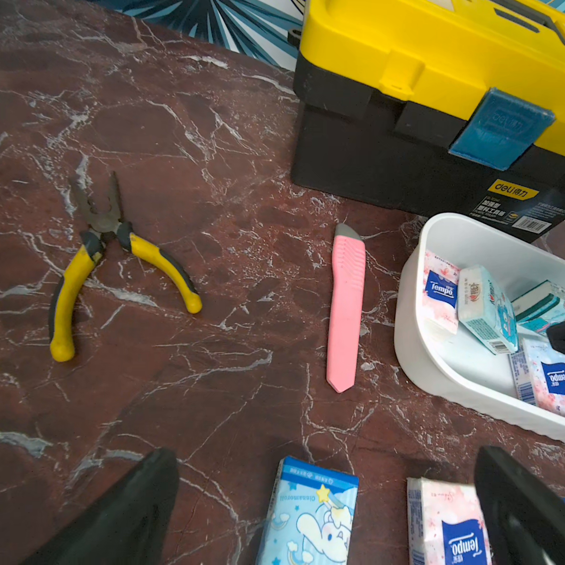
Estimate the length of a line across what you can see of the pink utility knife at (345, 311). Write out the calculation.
Real size: about 15.3 cm
Opposite edges: (341, 392), (350, 228)
Size in the image = sqrt((350 - 341)^2 + (392 - 228)^2) = 164 px
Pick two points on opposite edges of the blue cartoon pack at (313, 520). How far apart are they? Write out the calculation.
Real size: about 5.2 cm
Opposite edges: (269, 510), (351, 529)
Size in the image = sqrt((351 - 269)^2 + (529 - 510)^2) = 84 px
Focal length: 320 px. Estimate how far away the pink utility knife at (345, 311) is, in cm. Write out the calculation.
Depth = focal length * real size / size in the image = 320 * 15.3 / 164 = 29.9 cm
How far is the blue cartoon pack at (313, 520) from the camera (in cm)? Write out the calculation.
Depth = focal length * real size / size in the image = 320 * 5.2 / 84 = 19.8 cm
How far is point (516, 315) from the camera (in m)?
0.346
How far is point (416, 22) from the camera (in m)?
0.222
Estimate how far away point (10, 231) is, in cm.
24.5
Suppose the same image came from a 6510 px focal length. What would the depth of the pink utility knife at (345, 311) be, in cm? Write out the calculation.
Depth = focal length * real size / size in the image = 6510 * 15.3 / 164 = 607.3 cm
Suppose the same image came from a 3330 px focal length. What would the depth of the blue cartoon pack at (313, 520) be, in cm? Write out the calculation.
Depth = focal length * real size / size in the image = 3330 * 5.2 / 84 = 206.1 cm
